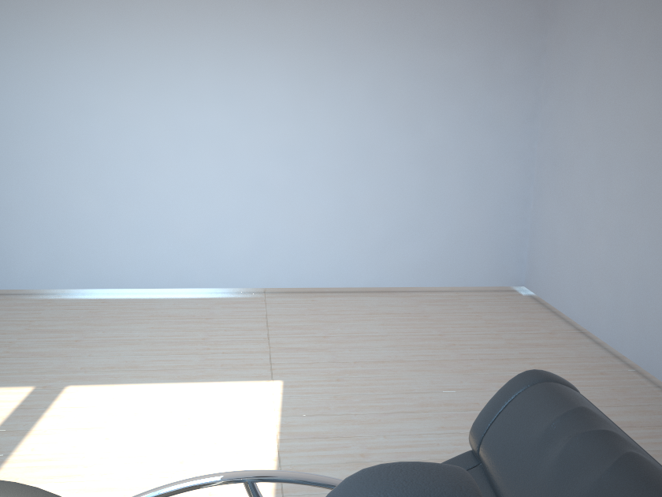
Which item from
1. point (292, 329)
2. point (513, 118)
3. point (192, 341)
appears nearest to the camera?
point (192, 341)

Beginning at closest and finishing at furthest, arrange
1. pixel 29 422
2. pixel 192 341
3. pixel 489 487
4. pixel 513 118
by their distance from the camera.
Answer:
pixel 489 487 → pixel 29 422 → pixel 192 341 → pixel 513 118

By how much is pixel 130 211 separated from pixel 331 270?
1723 millimetres

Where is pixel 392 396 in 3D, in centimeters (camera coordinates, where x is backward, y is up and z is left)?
(-393, -84, -35)

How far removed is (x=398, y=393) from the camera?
3974mm

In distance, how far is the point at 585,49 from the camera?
512cm

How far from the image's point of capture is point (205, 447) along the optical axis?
3.30 metres

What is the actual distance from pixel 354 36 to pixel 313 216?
148cm

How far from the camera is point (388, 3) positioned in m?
5.57

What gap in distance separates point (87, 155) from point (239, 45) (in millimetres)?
1478

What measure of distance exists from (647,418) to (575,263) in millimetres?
1721

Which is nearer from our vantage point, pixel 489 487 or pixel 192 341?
pixel 489 487

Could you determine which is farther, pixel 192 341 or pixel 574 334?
pixel 574 334

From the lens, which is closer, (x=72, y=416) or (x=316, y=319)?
(x=72, y=416)

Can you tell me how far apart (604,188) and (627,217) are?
37 centimetres

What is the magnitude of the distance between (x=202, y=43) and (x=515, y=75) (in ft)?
8.39

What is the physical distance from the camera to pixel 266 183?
576 centimetres

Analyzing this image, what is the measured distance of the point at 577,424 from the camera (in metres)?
1.54

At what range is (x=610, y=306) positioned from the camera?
473 cm

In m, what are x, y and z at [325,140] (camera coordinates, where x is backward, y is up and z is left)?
(-5.74, 0.88, 0.05)

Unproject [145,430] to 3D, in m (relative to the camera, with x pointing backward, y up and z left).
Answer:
(-3.46, -0.90, 0.92)

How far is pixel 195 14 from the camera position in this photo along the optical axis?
5423 mm

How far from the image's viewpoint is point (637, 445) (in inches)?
58.6
